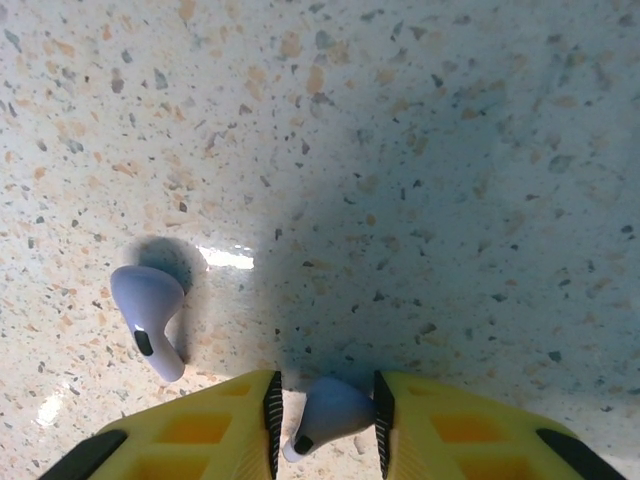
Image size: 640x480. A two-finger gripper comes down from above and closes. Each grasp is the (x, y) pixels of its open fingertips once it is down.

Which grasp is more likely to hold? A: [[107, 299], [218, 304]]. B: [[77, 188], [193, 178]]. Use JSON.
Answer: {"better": "A", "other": "misses"}

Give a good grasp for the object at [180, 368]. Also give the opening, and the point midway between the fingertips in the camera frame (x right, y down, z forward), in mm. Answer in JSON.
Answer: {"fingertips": [[116, 311], [215, 314]], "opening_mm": 27, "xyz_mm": [-38, 16, 93]}

